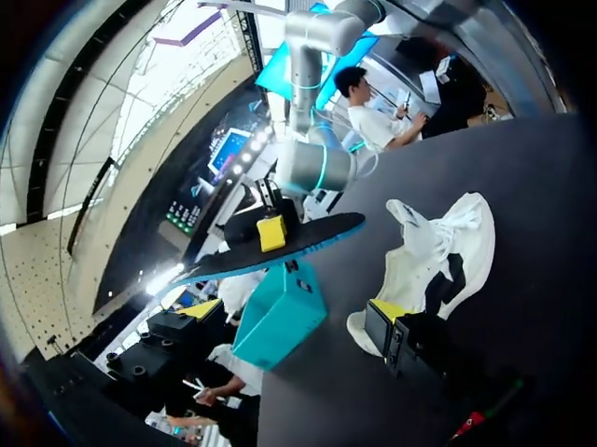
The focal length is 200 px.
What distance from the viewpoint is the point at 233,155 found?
5857mm

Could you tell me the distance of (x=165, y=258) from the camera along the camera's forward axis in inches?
223.85

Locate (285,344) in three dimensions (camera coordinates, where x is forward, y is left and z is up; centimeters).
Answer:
(49.6, 3.0, -33.3)

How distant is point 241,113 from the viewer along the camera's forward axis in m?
5.44

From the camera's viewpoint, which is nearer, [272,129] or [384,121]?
[384,121]

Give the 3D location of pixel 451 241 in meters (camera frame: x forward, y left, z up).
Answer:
(0.193, -0.195, -0.017)

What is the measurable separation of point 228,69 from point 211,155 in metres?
2.83

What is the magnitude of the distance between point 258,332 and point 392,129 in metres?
1.30

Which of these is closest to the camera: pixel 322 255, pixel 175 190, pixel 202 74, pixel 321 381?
pixel 321 381

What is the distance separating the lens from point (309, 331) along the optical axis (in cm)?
49.3

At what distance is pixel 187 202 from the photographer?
18.906 feet

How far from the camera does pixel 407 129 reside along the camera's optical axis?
1021 mm

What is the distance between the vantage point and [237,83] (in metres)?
4.54

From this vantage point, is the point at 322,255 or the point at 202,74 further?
the point at 202,74

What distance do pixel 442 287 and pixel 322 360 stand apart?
0.32 m

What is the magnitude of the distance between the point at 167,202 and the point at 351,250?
6.61 metres

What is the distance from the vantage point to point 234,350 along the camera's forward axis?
1.632ft

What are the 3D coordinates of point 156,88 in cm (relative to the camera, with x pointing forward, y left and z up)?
(296.4, 342.9, 341.0)

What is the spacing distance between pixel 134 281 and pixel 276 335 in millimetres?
7549

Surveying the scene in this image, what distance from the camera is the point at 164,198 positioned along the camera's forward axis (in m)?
5.29

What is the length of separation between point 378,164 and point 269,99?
5734 millimetres

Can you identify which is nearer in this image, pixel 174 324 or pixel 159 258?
pixel 174 324

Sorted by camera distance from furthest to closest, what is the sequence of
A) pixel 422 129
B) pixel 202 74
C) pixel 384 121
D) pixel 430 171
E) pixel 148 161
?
pixel 148 161 → pixel 202 74 → pixel 384 121 → pixel 422 129 → pixel 430 171
